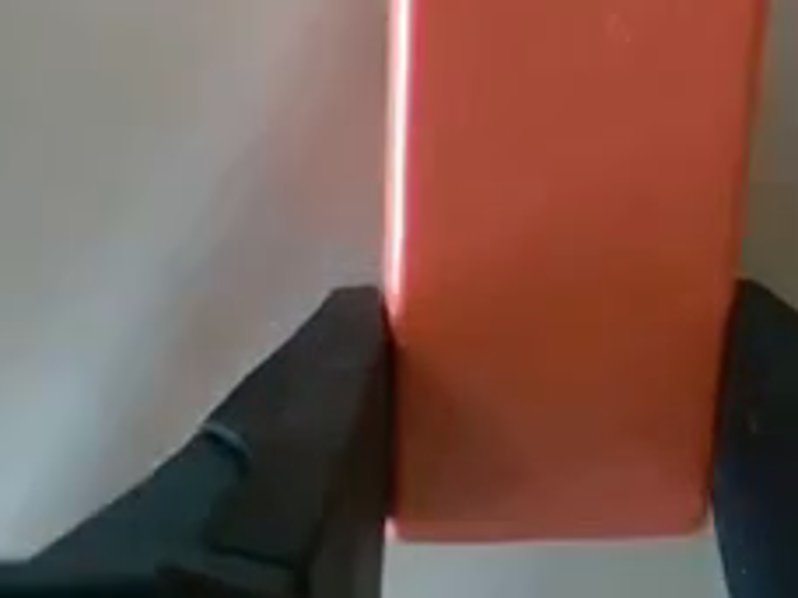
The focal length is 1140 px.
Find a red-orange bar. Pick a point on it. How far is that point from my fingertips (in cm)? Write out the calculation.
Where the fingertips would meet: pixel (548, 348), depth ≈ 11.0 cm
Red-orange bar: pixel (579, 12), depth ≈ 8.8 cm
Forward = object depth - fingertip depth = 8.8 - 11.0 = -2.2 cm
Right of the fingertips ≈ 0.0 cm
Down from the fingertips ≈ -3.0 cm
Total distance = √(forward² + right² + down²) = √((-2.2)² + 0.0² + (-3.0)²) = 3.7 cm
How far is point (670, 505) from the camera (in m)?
0.097
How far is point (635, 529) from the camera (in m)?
0.098
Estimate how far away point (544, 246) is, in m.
0.092
